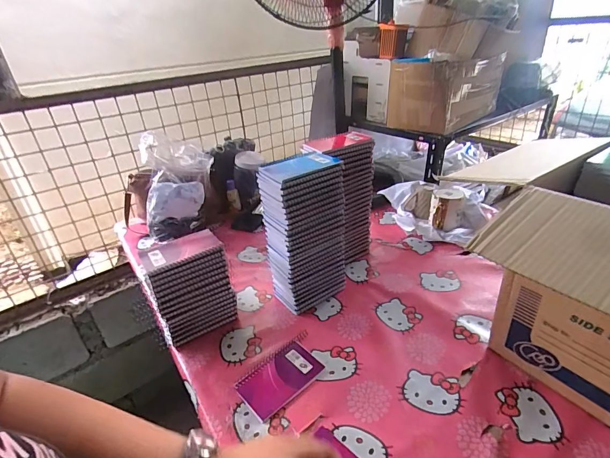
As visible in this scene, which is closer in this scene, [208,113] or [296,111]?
[208,113]

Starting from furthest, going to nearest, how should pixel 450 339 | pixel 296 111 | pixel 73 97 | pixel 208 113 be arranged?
pixel 296 111, pixel 208 113, pixel 73 97, pixel 450 339

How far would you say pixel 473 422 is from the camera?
0.483 meters

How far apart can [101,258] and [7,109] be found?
47.3 centimetres

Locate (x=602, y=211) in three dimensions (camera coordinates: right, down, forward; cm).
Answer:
(33.0, -1.9, 38.8)

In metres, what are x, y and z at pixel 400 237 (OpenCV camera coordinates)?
(0.253, 0.022, 0.924)

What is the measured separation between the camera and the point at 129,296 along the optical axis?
44.55 inches

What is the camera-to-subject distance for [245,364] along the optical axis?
1.955 feet

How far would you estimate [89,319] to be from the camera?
3.587 ft

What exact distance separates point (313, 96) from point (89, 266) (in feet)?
3.218

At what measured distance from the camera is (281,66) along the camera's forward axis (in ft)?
4.186

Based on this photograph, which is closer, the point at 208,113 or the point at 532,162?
the point at 532,162

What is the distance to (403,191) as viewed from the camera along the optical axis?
1.044 m

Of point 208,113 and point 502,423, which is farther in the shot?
point 208,113

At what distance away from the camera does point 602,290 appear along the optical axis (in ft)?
1.056

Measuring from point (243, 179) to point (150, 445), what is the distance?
32.29 inches

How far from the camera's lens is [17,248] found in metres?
0.974

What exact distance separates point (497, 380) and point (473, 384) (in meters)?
0.039

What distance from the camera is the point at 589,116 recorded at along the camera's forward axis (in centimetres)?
148.1

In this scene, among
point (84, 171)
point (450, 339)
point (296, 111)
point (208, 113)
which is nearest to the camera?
point (450, 339)

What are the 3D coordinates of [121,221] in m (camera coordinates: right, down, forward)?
(-0.571, -0.024, 1.088)

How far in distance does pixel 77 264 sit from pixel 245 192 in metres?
0.565

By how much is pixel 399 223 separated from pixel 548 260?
547 mm
